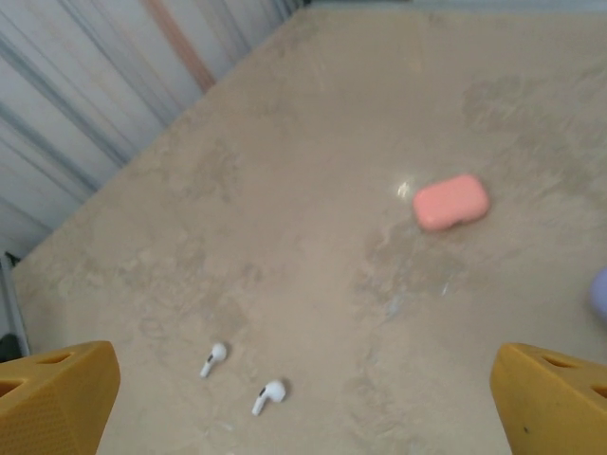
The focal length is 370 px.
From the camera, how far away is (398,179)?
382mm

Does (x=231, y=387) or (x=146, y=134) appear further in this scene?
(x=146, y=134)

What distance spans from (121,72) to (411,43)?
0.486 metres

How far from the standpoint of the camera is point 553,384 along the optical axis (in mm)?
73

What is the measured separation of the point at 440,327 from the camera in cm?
28.0

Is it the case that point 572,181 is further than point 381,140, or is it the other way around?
point 381,140

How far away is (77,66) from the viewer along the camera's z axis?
23.85 inches

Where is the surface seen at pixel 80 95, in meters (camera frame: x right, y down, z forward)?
(-0.372, -0.219, 0.623)

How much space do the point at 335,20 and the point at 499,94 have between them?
0.371 m

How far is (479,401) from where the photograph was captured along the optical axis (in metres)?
0.243

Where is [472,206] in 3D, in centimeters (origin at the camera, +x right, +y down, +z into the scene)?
(14.3, -1.6, 30.9)

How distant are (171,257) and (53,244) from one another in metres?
0.274

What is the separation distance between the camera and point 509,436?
8.8 cm

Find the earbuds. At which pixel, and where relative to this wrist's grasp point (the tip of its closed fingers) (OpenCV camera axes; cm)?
(213,358), offset (-7.9, 8.6, 24.1)

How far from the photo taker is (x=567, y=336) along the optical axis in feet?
0.802

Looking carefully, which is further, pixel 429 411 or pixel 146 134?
pixel 146 134

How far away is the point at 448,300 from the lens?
0.951 ft

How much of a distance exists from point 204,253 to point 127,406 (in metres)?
0.170
